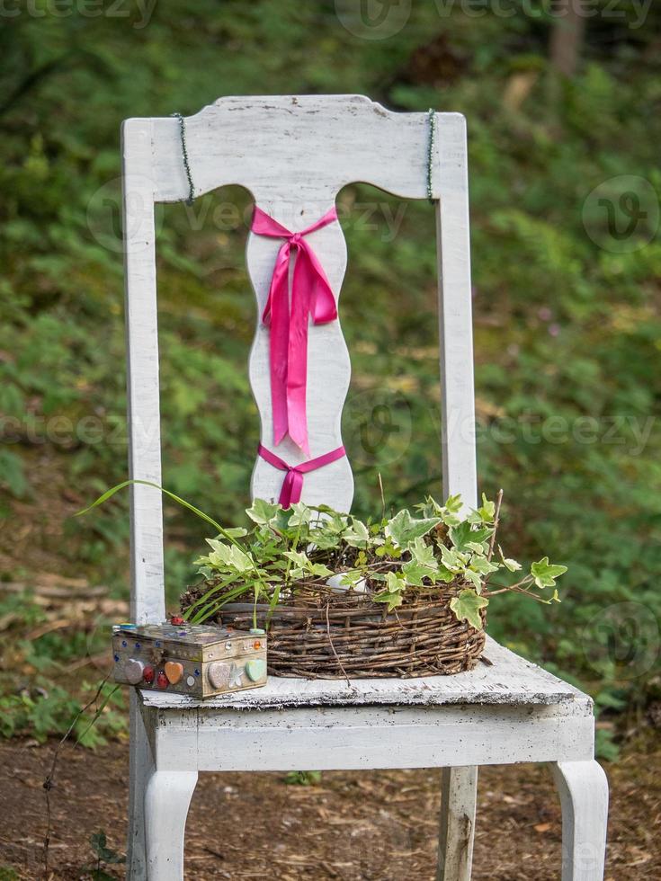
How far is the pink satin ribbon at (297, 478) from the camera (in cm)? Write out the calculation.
Opposite edges: (258, 455), (345, 455)
True size ≈ 9.9 cm
Apparent size = 345 - 258 = 87 px
Focal length ≈ 3860 px
Depth = focal length × true size / apparent size = 3860 × 9.9 / 87 = 439.2 cm
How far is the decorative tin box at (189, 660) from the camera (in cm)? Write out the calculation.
Opposite edges: (112, 653), (267, 668)
True size ≈ 16.6 cm
Apparent size = √((267 - 112)² + (668 - 653)²) = 156 px
Depth = focal length × true size / apparent size = 3860 × 16.6 / 156 = 410.7 cm
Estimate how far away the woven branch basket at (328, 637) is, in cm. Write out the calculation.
Opposite edges: (205, 621), (475, 627)
True size ≈ 29.0 cm
Apparent size = √((475 - 205)² + (627 - 621)²) = 270 px
Depth = focal length × true size / apparent size = 3860 × 29.0 / 270 = 414.6 cm
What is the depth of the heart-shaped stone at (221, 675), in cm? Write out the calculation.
Opposite edges: (220, 661), (220, 689)
True size ≈ 3.0 cm
Apparent size = 689 - 661 = 28 px
Depth = focal length × true size / apparent size = 3860 × 3.0 / 28 = 413.6 cm
